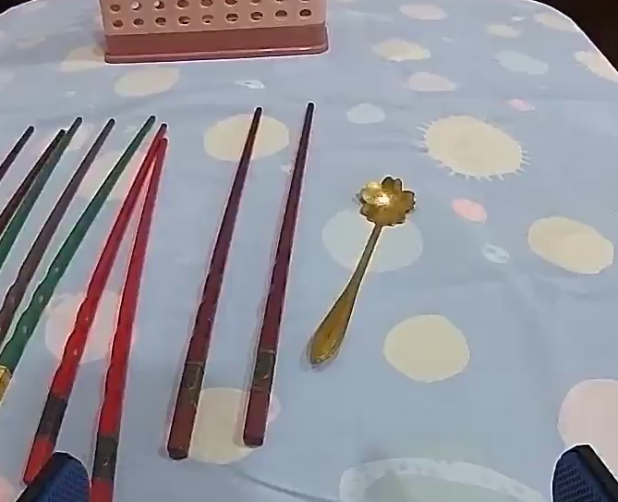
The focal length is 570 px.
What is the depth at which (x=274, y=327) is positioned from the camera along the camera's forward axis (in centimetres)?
23.6

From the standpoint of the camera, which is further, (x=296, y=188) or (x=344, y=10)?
(x=344, y=10)

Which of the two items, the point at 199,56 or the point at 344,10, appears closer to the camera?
the point at 199,56

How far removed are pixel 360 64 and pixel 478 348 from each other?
0.27 metres

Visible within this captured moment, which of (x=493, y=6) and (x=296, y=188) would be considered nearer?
(x=296, y=188)

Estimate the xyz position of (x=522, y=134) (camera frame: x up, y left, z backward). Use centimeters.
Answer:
(7.8, -13.9, -35.4)

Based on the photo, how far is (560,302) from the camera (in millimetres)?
247

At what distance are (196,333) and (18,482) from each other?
9.6 centimetres

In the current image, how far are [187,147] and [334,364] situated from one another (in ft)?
0.58

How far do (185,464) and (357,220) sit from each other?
15.0 centimetres

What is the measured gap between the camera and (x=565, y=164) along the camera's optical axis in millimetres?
330

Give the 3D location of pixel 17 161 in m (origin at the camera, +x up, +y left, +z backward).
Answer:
(0.061, 0.189, -0.335)

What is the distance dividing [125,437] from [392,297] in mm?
128

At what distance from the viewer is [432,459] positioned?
0.19 metres

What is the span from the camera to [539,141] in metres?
0.35

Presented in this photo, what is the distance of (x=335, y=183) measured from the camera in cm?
31.1

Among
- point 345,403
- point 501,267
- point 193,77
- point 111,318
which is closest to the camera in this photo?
point 345,403

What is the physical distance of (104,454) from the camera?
0.627 ft

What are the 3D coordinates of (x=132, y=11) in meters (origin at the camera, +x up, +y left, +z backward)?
(0.192, 0.140, -0.414)

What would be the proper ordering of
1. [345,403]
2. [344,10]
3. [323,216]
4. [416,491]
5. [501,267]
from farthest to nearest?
[344,10] → [323,216] → [501,267] → [345,403] → [416,491]

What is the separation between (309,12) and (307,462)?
35.0cm

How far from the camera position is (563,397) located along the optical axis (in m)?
0.21

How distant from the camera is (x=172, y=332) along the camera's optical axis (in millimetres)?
238
